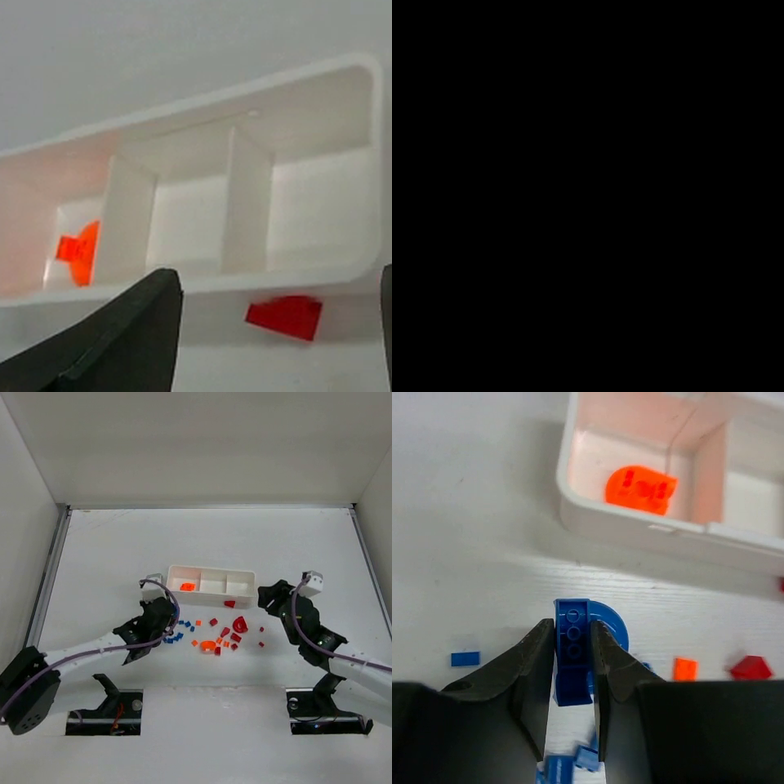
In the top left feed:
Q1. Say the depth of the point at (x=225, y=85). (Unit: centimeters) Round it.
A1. 40

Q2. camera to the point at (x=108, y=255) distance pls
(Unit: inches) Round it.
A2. 14

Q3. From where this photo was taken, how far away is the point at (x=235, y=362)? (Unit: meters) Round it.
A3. 0.32

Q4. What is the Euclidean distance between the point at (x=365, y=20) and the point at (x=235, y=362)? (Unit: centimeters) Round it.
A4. 20

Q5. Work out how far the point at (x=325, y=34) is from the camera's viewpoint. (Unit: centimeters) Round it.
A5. 36

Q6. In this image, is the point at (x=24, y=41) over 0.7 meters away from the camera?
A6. No.

